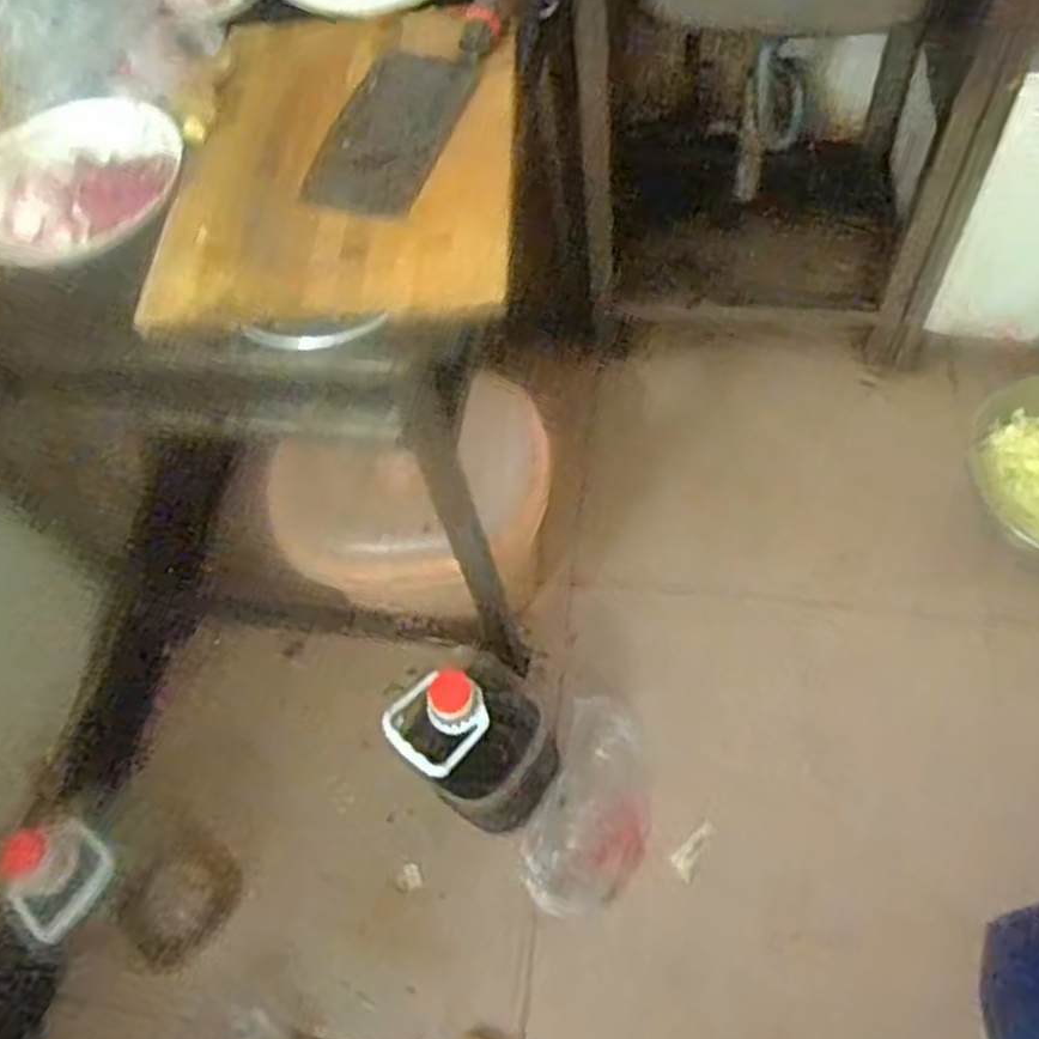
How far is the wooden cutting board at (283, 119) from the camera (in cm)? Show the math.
Edges: (165, 215), (513, 213)
True size ≈ 29.0 cm
Apparent size = √((513 - 165)² + (215 - 213)²) = 348 px
Focal length ≈ 900 px
Depth = focal length · true size / apparent size = 900 · 29.0 / 348 = 75.0 cm
